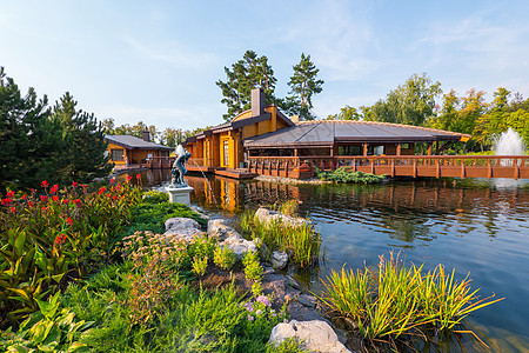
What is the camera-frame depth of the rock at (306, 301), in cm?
427.0
